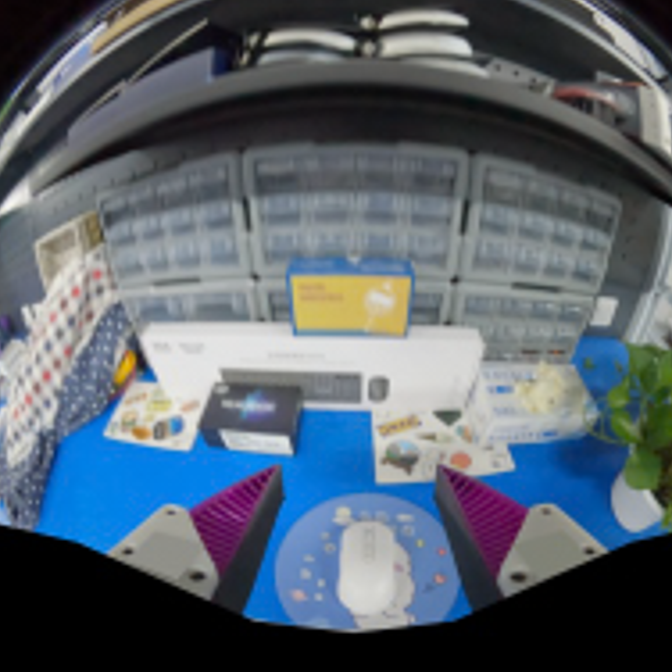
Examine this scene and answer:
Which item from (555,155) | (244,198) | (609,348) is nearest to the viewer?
(244,198)

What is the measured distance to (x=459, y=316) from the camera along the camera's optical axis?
0.450 m

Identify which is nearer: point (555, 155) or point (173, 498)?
point (173, 498)

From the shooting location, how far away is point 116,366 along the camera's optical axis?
1.625ft

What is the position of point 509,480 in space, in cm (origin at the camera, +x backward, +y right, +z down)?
(-35.9, 24.4, 20.5)

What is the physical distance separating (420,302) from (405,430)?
0.637ft

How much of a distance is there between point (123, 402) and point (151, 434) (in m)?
0.131

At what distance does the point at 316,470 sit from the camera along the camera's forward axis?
40.4 centimetres

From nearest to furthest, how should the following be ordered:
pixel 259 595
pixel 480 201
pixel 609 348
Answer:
pixel 259 595
pixel 480 201
pixel 609 348

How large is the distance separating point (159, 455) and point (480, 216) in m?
0.589

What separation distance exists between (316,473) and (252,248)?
1.059 ft

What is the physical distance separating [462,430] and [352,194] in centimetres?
37.6

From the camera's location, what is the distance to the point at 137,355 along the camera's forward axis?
1.862ft

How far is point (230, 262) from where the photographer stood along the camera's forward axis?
432 mm

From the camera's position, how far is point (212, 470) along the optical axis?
402mm

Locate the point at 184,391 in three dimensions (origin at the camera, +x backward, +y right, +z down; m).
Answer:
(-0.500, -0.269, 0.094)

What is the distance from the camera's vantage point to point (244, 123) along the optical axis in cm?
44.2

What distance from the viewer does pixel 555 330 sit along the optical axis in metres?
0.448

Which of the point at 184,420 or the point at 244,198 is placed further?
the point at 184,420

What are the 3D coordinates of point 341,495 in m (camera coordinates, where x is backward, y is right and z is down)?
(-0.371, 0.005, 0.207)

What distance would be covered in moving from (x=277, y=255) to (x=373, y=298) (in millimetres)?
150

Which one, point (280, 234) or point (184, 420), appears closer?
point (280, 234)

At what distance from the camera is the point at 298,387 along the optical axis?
0.461 m
